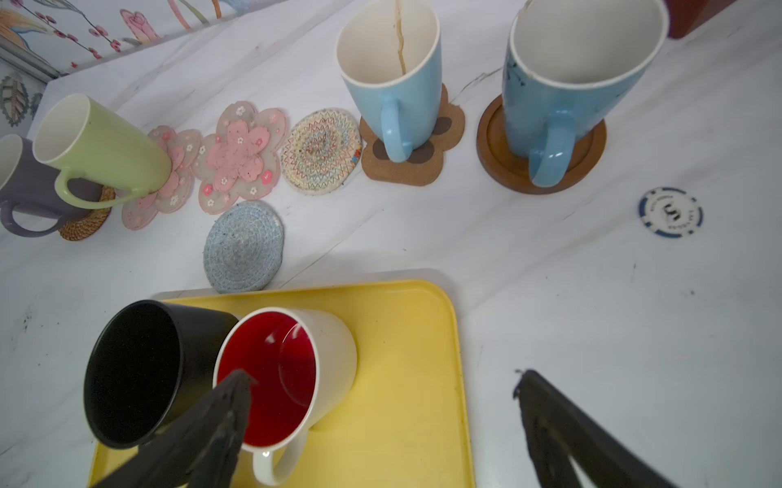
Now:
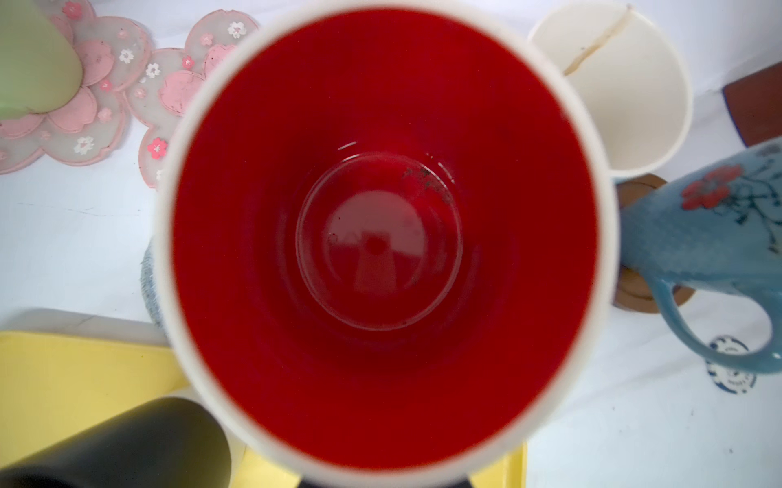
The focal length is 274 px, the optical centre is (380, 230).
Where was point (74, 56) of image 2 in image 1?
[166, 156]
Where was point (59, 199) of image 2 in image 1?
[165, 233]
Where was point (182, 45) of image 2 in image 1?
[214, 131]
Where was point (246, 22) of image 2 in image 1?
[245, 104]
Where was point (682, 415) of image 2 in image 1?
[623, 269]
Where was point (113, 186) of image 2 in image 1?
[188, 218]
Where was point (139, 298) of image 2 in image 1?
[204, 274]
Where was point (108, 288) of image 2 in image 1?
[189, 273]
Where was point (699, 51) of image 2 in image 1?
out of view
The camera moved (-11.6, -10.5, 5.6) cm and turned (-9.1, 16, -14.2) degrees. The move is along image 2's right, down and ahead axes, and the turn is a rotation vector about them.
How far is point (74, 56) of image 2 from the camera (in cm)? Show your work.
Match in image 1: (166, 156)
Lens distortion: small, but non-square pixels can throw off triangulation
Depth by eye ≈ 21.0 cm
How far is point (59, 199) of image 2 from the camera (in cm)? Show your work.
Match in image 1: (165, 233)
Lens distortion: small
Without the rotation = (165, 233) rotated by (9.1, -16, 14.2) degrees = (6, 97)
Shift in y = 97 − 199 = -102 px
Pixels from centre = 97 − 230 = -133 px
Depth = (focal length × move down − pixels from centre × move ahead) / shift = (274 × (-10.5) − (-133) × 5.6) / (-102) = (-2877 − (-744.8)) / (-102) = -2132.2 / (-102) = 20.9 cm
